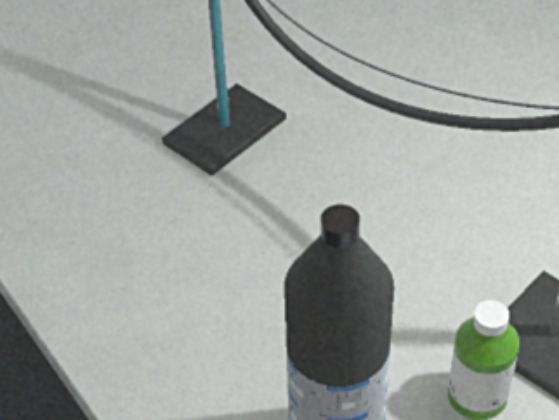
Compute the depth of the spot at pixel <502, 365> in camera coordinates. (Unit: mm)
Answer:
approximately 1064 millimetres
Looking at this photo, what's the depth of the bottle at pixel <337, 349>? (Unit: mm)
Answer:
approximately 934 millimetres
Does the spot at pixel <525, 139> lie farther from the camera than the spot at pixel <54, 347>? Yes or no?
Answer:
yes
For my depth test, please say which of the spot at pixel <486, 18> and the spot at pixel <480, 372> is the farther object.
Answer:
the spot at pixel <486, 18>
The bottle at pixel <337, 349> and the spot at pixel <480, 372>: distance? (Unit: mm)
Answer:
approximately 196 millimetres
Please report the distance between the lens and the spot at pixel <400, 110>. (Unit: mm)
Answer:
approximately 1142 millimetres
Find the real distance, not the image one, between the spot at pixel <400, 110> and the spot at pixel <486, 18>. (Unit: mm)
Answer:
approximately 451 millimetres
